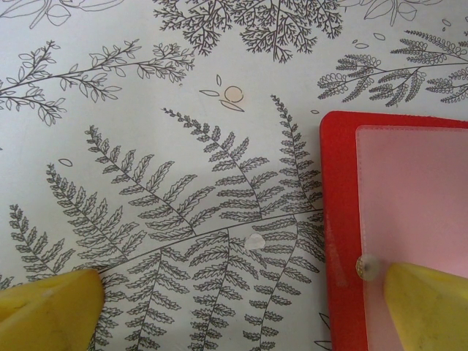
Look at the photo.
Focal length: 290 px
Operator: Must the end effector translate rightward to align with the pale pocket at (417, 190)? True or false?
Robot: true
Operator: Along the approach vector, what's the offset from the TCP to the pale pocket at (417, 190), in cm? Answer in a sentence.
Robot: Looking down the gripper's axis, the fingertips are behind the pale pocket at (417, 190) by 2.3 centimeters.
